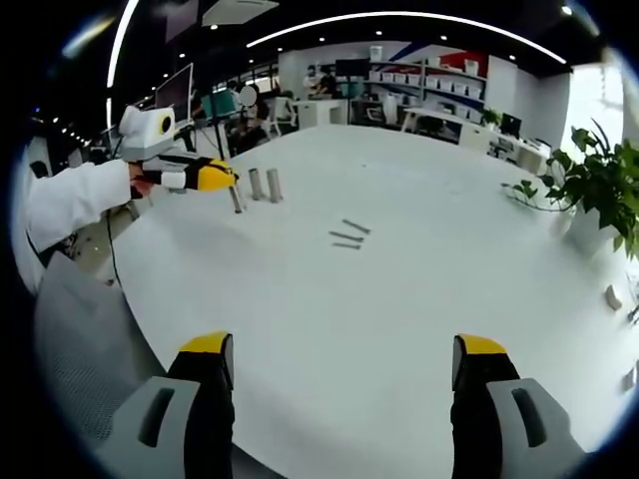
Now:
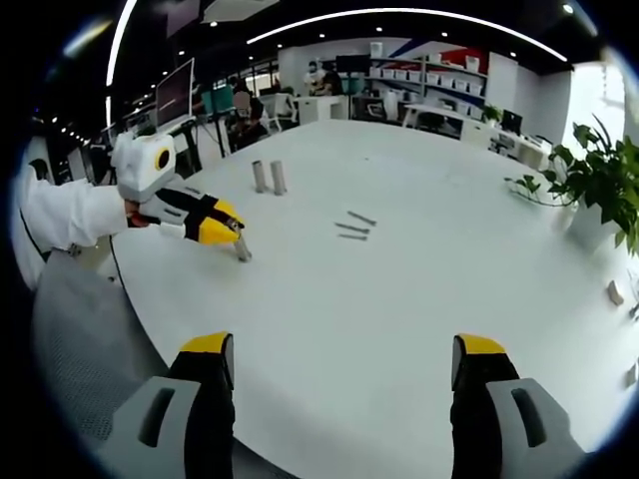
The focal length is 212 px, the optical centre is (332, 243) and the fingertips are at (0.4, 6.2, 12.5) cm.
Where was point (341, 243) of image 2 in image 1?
[337, 251]
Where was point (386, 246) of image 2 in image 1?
[383, 253]
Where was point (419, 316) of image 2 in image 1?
[415, 322]
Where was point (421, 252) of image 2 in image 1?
[417, 260]
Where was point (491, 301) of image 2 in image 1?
[487, 307]
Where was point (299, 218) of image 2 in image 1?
[295, 225]
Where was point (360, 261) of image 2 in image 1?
[357, 268]
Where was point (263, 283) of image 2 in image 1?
[260, 288]
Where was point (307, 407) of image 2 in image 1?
[302, 410]
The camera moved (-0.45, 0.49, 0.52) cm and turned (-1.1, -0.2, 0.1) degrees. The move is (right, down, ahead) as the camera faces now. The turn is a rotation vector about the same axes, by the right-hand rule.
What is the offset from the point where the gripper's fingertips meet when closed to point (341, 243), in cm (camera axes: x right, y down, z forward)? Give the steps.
Same point in image 1: (337, 251)
Lens distortion: small
With the camera's turn undone = (337, 251) rotated by (1.1, 0.2, -0.1) degrees = (338, 247)
Shift in y = 247 − 243 = 4 px, too small to triangulate
Depth by eye ≈ 28.5 cm
Right of the camera = (x − centre x) × depth ÷ focal length = (341 − 332) × 28.5 ÷ 212 = 1.2 cm
Down from the camera = (y − centre y) × depth ÷ focal length = (243 − 243) × 28.5 ÷ 212 = 0.0 cm
Offset = (right, down, depth) − fingertips = (1.2, 0.0, 28.5) − (0.4, 6.2, 12.5) = (0.8, -6.2, 16.0) cm
Between the fingers? no
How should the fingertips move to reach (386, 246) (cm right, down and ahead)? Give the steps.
Same point in image 1: (383, 253)
Lens distortion: small
With the camera's turn undone = (383, 253) rotated by (1.1, 0.2, -0.1) degrees = (384, 249)
Shift in y = 249 − 246 = 3 px, too small to triangulate
Depth by eye ≈ 27.8 cm
Right of the camera ≈ 7.4 cm
Down from the camera ≈ 0.5 cm
Offset = (right, down, depth) − fingertips = (7.4, 0.5, 27.8) − (0.4, 6.2, 12.5) = (7.0, -5.7, 15.3) cm
Between the fingers? no
